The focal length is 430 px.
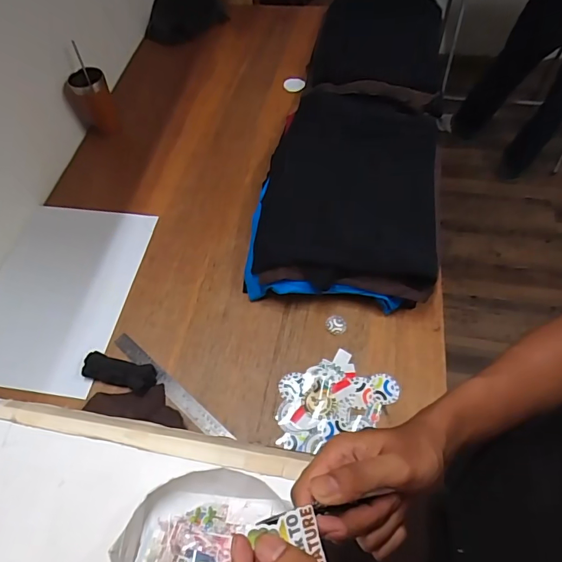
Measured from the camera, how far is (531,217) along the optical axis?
1.91 metres

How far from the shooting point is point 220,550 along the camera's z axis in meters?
0.47

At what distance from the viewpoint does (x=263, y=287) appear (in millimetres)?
792

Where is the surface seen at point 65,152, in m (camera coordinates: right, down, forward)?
(-0.516, -0.307, 1.026)

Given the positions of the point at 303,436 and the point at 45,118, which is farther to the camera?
the point at 45,118

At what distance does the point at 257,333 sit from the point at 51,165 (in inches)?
25.38

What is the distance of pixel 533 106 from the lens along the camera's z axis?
209.1 centimetres

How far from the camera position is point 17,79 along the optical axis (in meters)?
0.94

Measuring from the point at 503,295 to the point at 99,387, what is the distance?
155.8cm

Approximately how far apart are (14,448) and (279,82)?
3.551 feet

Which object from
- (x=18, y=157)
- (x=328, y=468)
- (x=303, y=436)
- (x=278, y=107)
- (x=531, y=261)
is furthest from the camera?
(x=531, y=261)

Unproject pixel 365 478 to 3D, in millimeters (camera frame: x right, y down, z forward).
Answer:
(56, 130, 282)

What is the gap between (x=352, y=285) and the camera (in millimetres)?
778

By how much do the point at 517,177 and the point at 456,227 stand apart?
1.619 feet

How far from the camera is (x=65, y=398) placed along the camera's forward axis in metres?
0.75

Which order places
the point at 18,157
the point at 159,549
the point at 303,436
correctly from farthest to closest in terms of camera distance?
the point at 18,157, the point at 303,436, the point at 159,549

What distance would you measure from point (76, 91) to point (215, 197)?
1.377 feet

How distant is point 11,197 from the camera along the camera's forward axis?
37.27 inches

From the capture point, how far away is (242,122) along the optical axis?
1.09 metres

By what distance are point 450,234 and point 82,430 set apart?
1.66m

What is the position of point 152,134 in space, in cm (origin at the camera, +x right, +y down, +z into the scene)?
(-32.6, -37.3, 108.9)

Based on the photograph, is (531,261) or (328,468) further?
(531,261)

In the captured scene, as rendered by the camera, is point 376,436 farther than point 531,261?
No
